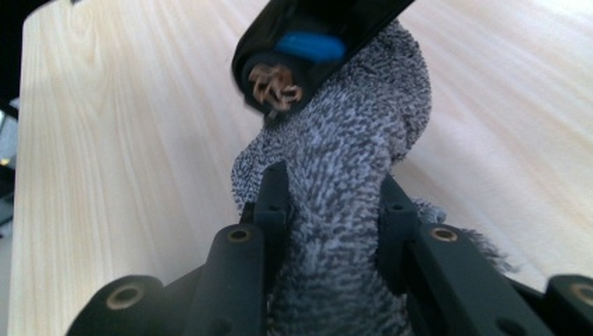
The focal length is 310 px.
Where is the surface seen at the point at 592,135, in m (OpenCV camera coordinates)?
(0.136, -0.015, 0.139)

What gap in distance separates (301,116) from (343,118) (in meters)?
0.014

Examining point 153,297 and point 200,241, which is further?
point 200,241

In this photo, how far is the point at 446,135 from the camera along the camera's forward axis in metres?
0.155

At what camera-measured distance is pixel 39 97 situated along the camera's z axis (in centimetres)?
26.7

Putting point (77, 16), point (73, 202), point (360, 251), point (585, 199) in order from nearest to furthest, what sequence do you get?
point (360, 251), point (585, 199), point (73, 202), point (77, 16)

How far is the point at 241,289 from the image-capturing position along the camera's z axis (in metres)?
0.054

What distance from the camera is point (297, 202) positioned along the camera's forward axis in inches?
3.14

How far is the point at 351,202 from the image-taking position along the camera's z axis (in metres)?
0.074

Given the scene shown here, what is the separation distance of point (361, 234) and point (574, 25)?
0.196 meters

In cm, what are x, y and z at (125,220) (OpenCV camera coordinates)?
(-10.0, 3.1, 17.7)

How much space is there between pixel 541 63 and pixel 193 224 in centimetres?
20.8

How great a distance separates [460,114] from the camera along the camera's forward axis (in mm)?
160

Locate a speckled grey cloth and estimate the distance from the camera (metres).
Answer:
[350, 174], 0.076 metres

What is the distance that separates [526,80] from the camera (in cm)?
16.0

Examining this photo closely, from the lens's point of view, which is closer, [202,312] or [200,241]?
[202,312]

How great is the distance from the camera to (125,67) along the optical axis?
0.843 ft
